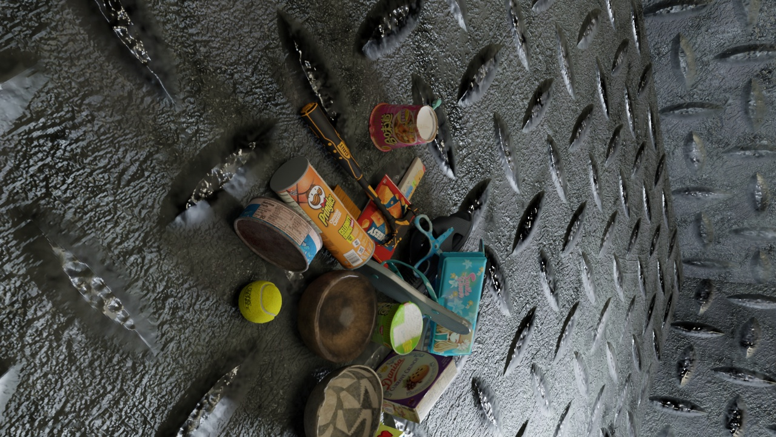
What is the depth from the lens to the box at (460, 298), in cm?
115.9
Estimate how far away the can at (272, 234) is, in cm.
84.4
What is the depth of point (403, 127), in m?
1.040
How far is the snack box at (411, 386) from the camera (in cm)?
110.0
